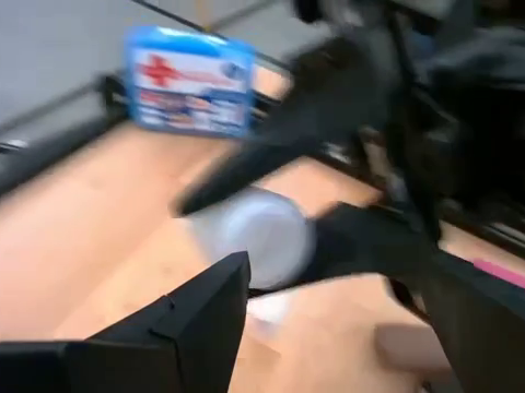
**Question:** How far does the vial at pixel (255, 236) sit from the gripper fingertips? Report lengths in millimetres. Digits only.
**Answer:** 28

